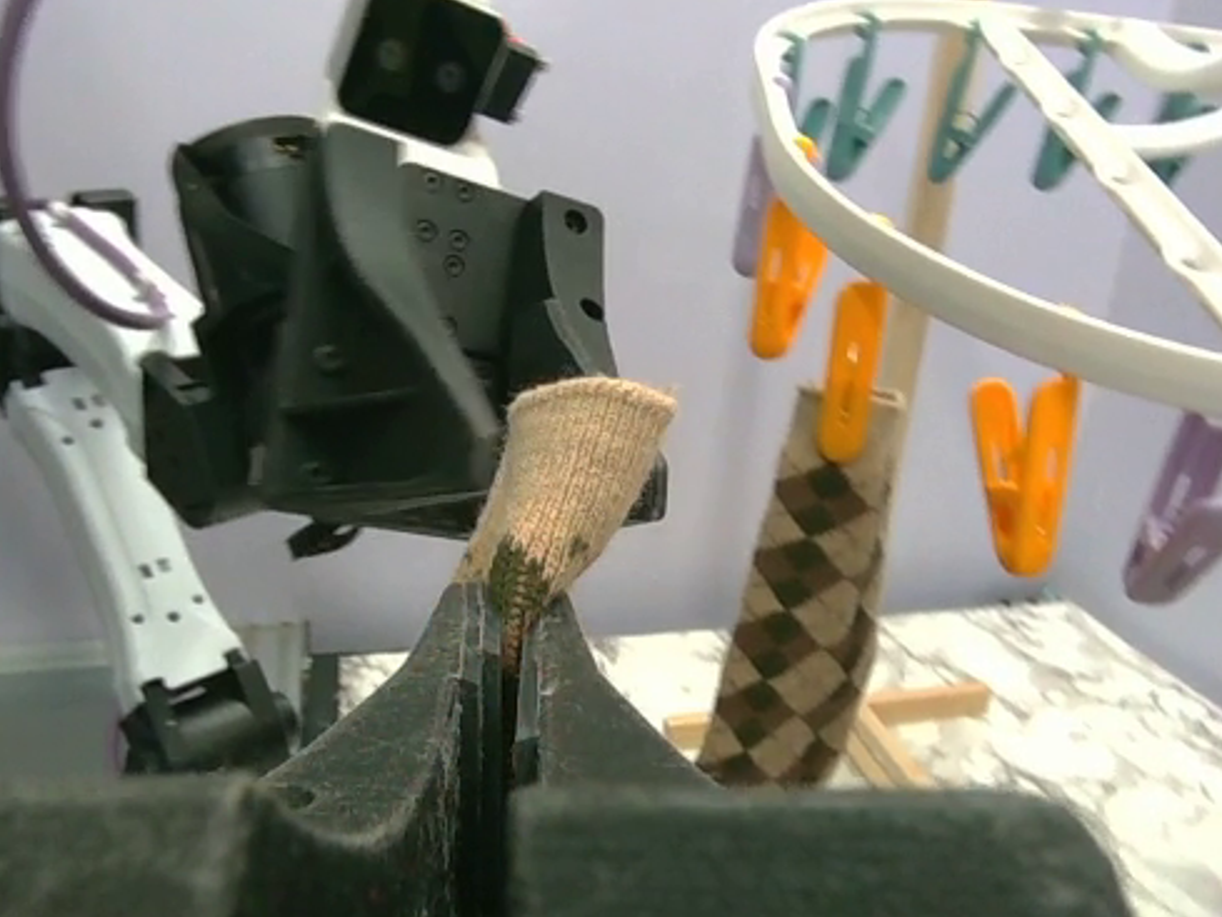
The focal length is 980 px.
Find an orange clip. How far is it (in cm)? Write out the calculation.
Pixel: (1023, 465)
Edges: (980, 475), (1068, 475)
Size in pixels = 1068 - 980 = 88 px
True size ≈ 2.4 cm
Depth = focal length · true size / size in pixels = 980 · 2.4 / 88 = 26.7 cm
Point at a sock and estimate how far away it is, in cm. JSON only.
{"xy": [800, 653], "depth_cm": 34.5}
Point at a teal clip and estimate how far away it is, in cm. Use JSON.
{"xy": [960, 128], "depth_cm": 49.1}
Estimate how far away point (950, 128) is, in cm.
49.4
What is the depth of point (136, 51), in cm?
67.3
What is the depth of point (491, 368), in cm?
27.2
